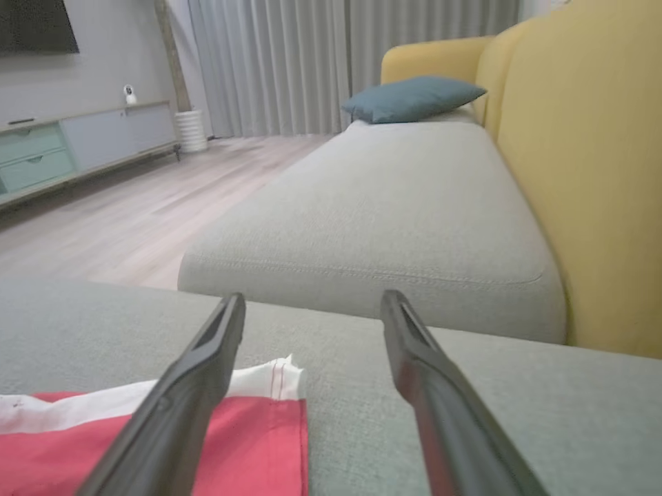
**Question:** which of pixel [83, 443] and the light wood floor @ [128, 221] does the camera see from farther away
**Answer:** The light wood floor @ [128, 221]

**Question:** which of the low cabinet @ [4, 158] and pixel [176, 330] does the camera see from farther away
**Answer:** The low cabinet @ [4, 158]

**Question:** which of pixel [607, 209] and pixel [27, 64] does the camera see from farther away
**Answer:** Pixel [27, 64]

**Question:** which of pixel [244, 108] and pixel [503, 51] does the camera see from farther away
**Answer:** Pixel [244, 108]

**Question:** What depth does the camera see pixel [403, 32] at? Answer in m.
**Answer:** About 3.15 m

**Question:** The light wood floor @ [128, 221] and pixel [83, 443]: distance? Answer in m.
**Answer:** About 1.79 m

